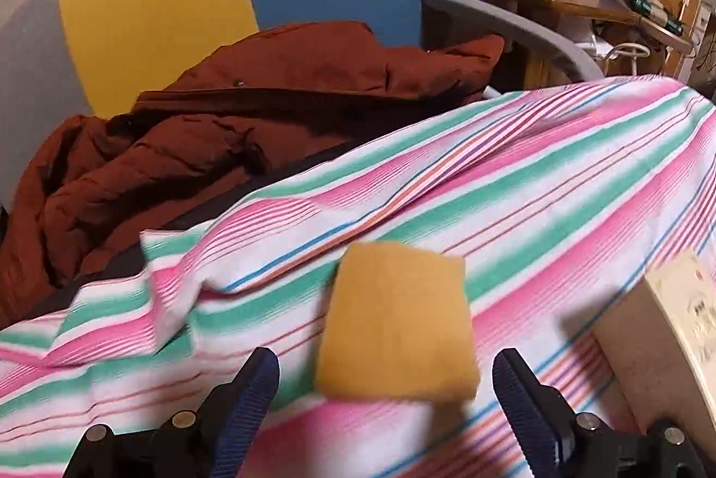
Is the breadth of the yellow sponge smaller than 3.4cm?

no

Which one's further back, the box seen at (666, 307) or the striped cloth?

the striped cloth

